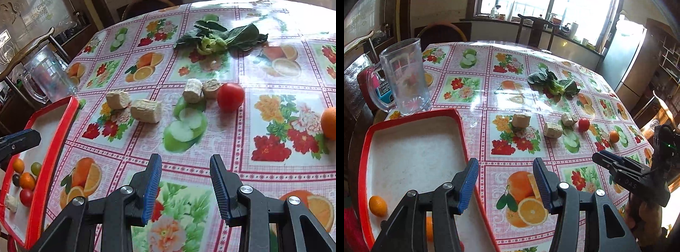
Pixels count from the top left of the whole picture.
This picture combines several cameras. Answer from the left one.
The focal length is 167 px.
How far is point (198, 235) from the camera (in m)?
0.112
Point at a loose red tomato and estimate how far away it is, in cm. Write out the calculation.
Location: (230, 97)
Edges: (216, 97), (245, 97)
Span in pixels = 245 - 216 = 29 px
Actual span: about 3.1 cm
Depth = focal length * actual span / span in pixels = 167 * 3.1 / 29 = 17.9 cm
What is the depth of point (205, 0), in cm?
121.3
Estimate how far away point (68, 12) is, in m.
1.115
